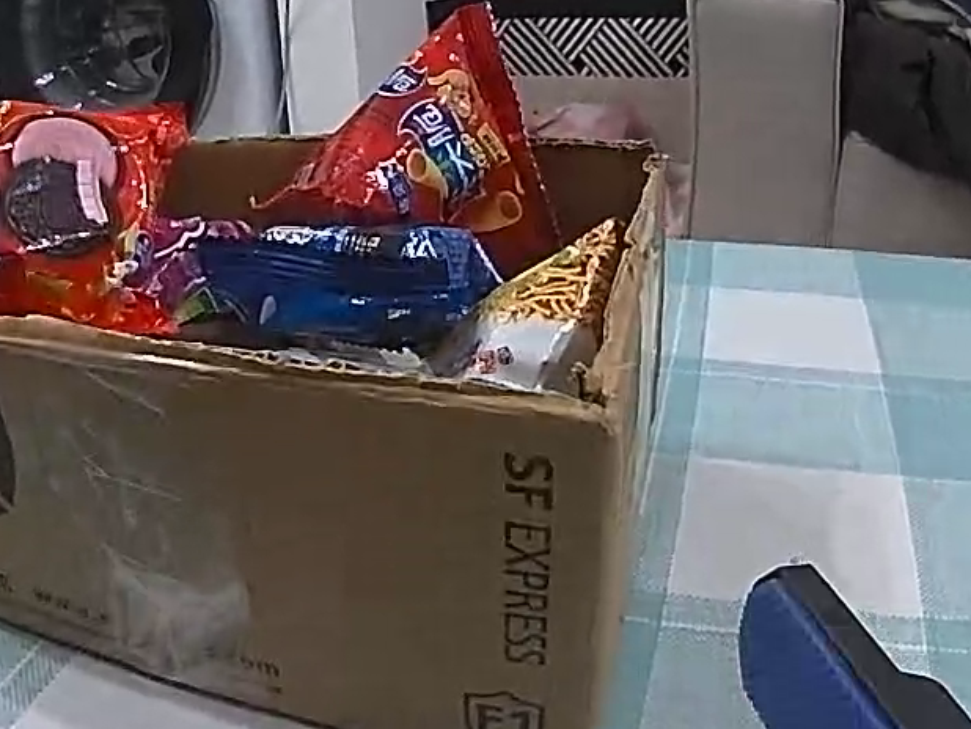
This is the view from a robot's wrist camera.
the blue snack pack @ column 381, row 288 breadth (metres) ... 0.029
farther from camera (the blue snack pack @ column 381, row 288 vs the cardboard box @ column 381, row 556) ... blue snack pack
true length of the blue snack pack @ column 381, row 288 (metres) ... 0.080
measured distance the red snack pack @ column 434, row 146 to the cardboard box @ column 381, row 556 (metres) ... 0.135
